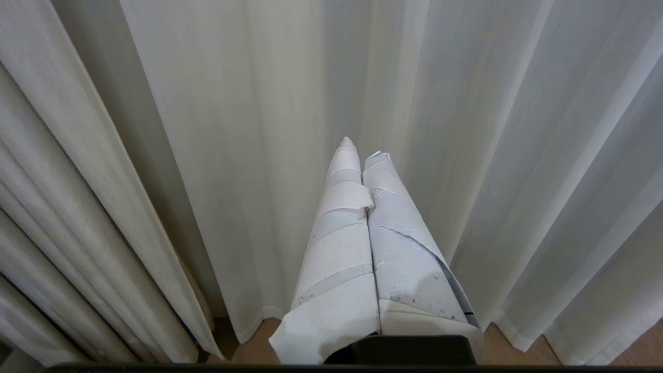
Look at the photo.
Operator: Which is further off, pixel (x=532, y=210) or pixel (x=24, y=44)?
Robot: pixel (x=532, y=210)
Operator: From the camera, how far is pixel (x=109, y=256), in centimetres? Leave out the unit.
Robot: 69.1
Operator: Estimate the depth separation of pixel (x=525, y=355) relative to pixel (x=443, y=165). (in centimetres) Leave out the unit.
Robot: 43.0
Operator: Pick the nearer of pixel (x=490, y=336) and pixel (x=550, y=104).
Robot: pixel (x=550, y=104)
